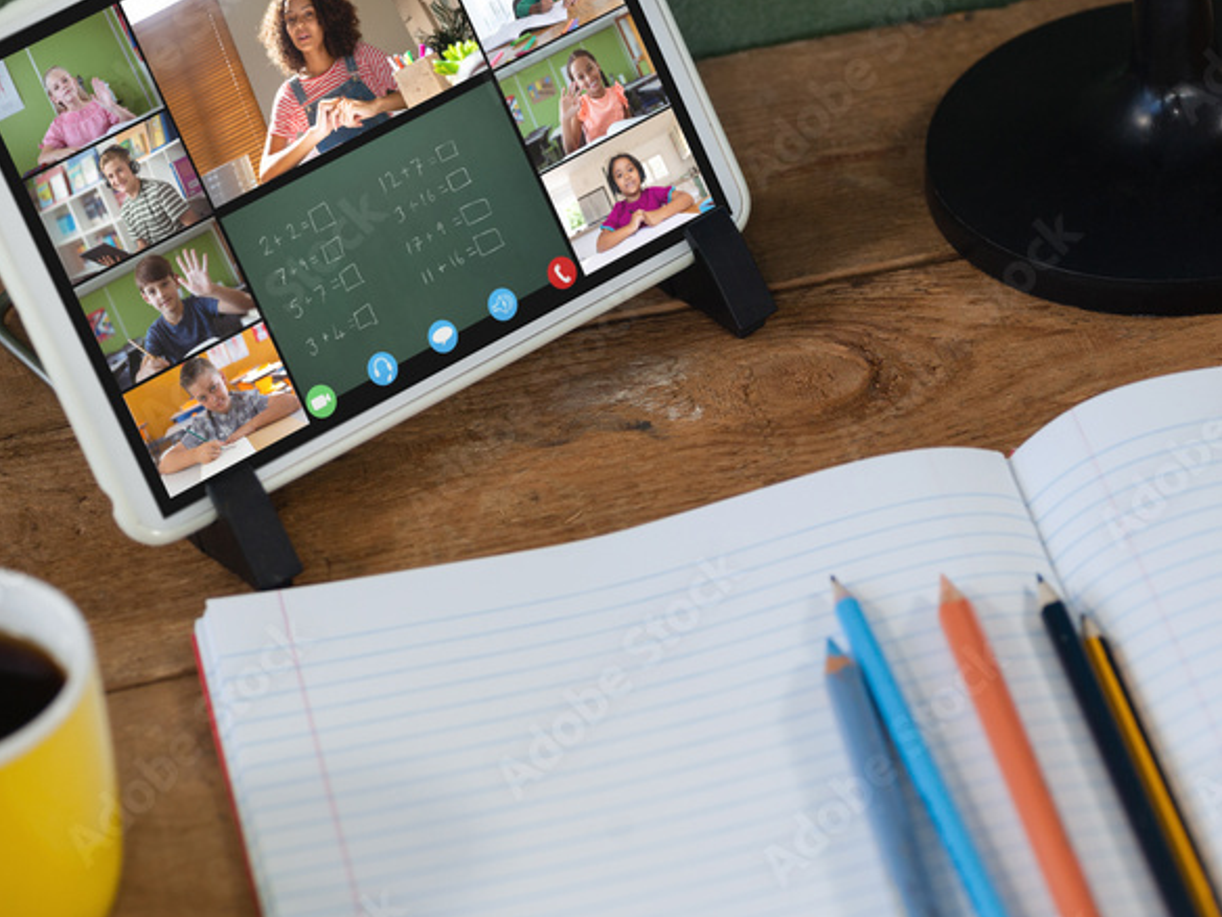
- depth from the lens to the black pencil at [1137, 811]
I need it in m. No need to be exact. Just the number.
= 0.71
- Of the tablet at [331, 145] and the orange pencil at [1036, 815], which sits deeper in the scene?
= tablet
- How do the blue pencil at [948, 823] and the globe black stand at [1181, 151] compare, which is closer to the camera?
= blue pencil
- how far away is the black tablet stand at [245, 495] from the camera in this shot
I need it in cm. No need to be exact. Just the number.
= 81
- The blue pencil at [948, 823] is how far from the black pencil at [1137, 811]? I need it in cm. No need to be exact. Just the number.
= 5
